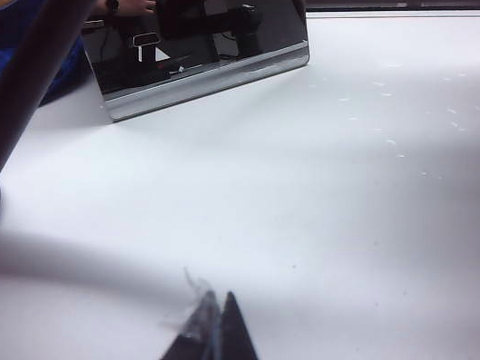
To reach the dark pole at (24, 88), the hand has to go left.
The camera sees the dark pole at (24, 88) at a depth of 8 in.
